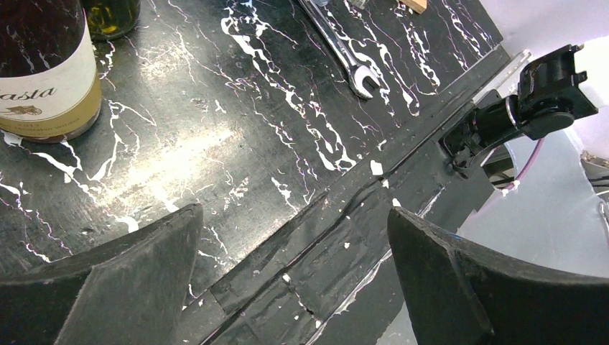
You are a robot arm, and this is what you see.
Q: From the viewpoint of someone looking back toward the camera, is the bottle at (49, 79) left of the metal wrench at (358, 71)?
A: no
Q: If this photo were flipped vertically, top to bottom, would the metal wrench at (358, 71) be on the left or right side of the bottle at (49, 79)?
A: right
